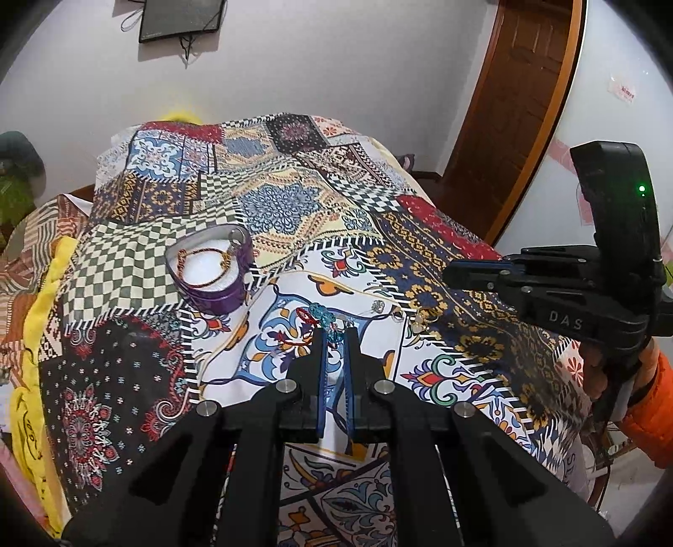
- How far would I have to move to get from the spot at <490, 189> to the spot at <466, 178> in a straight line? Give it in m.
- 0.266 meters
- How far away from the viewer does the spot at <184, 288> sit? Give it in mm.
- 215 millimeters
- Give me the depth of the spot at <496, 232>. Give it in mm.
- 1171 millimeters
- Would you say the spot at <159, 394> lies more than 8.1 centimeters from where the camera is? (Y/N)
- Y
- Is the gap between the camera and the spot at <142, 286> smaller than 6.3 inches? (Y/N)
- N
